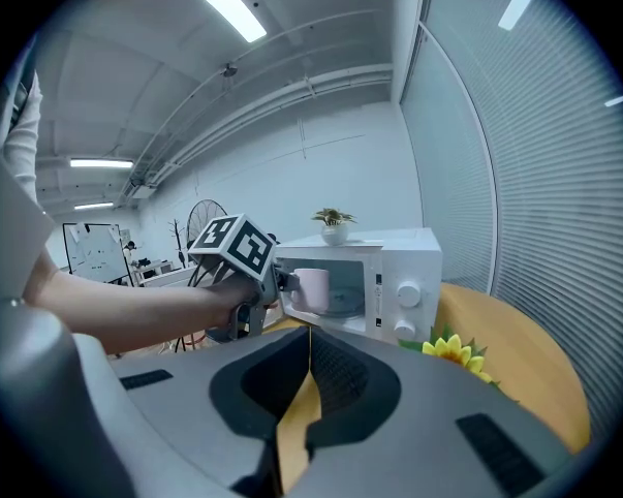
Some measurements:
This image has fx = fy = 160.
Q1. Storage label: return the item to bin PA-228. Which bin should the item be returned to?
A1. The item should be returned to bin PA-228.

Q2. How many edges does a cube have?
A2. A cube has 12 edges.

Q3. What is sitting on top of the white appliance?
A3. It is a small green potted plant in a white pot.

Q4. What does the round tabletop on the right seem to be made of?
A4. Wood or wood-look material

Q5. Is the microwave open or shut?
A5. Open

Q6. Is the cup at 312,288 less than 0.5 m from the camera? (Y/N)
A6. Y

